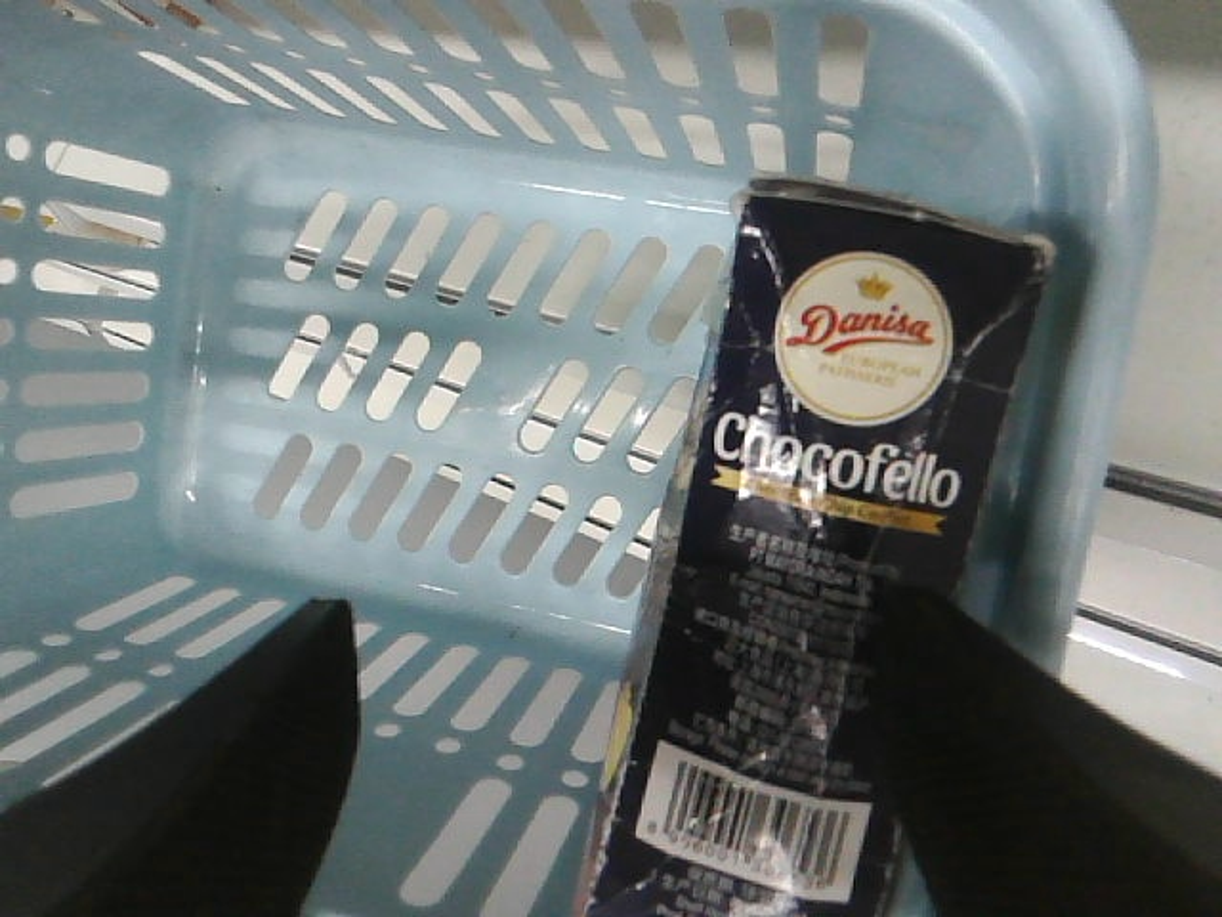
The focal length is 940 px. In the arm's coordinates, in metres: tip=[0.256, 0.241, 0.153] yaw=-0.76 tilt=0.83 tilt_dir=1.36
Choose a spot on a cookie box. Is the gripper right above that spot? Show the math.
Cookie box: at (841, 575)
Where the gripper would land: (659, 671)
Offset right in the picture ≈ 0.026 m
Offset up in the picture ≈ 0.011 m
Picture right, in the arm's axes = (cos(yaw), sin(yaw)) = (cos(-0.76), sin(-0.76)) = (0.725, -0.689)
Picture up, in the arm's axes = (-sin(yaw), cos(yaw)) = (0.689, 0.725)
Move = offset right × picture right + offset up × picture up = 0.026 × (0.725, -0.689) + 0.011 × (0.689, 0.725) = (0.026, -0.010) m
New position = tip + move = (0.256, 0.241) + (0.026, -0.010) = (0.282, 0.231) m
Distance to move = √(0.026² + (-0.010)²) = 0.028 m
Lined up (within 0.02 m)? 0.028 ≥ 0.02, so no
